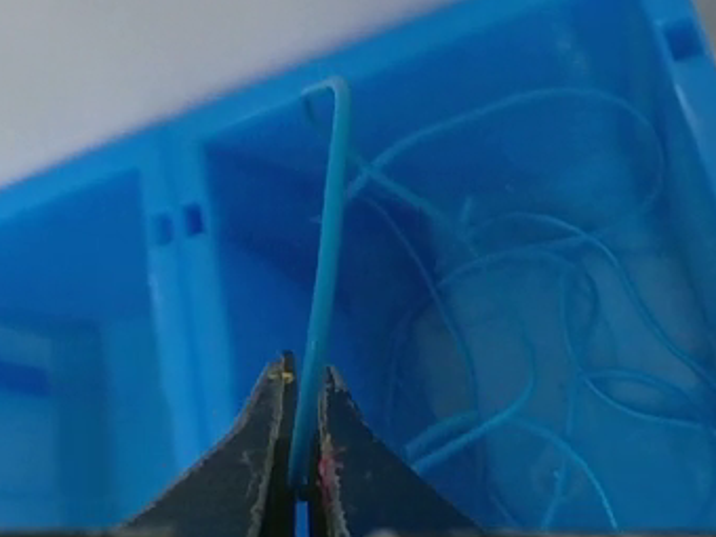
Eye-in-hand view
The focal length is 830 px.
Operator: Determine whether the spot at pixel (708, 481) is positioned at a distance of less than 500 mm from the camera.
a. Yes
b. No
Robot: a
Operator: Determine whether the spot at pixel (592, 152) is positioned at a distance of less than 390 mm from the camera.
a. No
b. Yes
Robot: b
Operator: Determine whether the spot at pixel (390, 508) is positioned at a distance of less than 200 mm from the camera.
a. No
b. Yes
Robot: b
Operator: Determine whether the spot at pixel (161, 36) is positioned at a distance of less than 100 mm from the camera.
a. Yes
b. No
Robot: b
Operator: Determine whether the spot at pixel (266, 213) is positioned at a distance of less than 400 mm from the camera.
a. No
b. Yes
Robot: b
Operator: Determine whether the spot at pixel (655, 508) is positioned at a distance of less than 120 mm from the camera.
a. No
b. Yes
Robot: a
